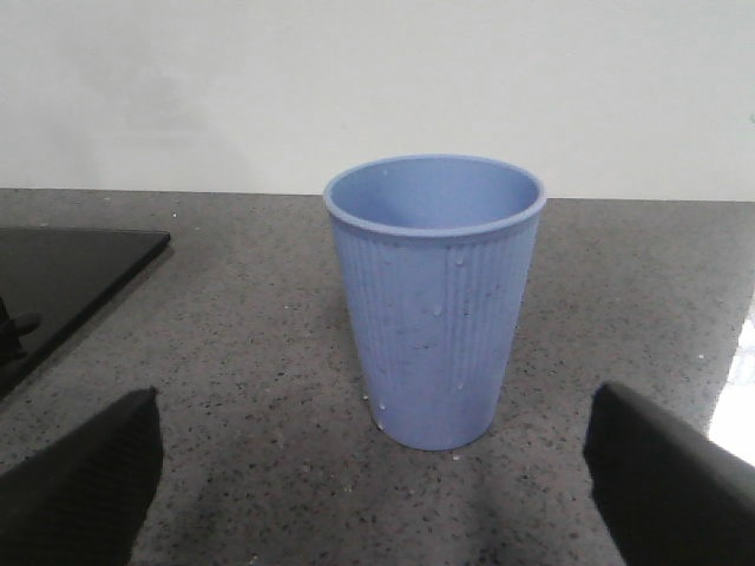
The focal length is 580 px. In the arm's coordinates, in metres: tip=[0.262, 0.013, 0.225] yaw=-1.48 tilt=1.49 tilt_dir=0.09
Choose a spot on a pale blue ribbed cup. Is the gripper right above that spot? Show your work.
Pale blue ribbed cup: at (433, 230)
Going straight down, the gripper lands: below the picture
Gap right in the picture ≈ 0.018 m
Gap up in the picture ≈ 0.076 m
Picture right, in the arm's axes = (cos(yaw), sin(yaw)) = (cos(-1.48), sin(-1.48)) = (0.091, -0.996)
Picture up, in the arm's axes = (-sin(yaw), cos(yaw)) = (0.996, 0.091)
Move = gap right * picture right + gap up * picture up = 0.018 * (0.091, -0.996) + 0.076 * (0.996, 0.091) = (0.077, -0.011) m
New position = tip + move = (0.262, 0.013) + (0.077, -0.011) = (0.339, 0.002) m
Length of the move = sqrt(0.077^2 + (-0.011)^2) = 0.078 m
Lined up (within 0.02 m)? 0.078 >= 0.02, so no
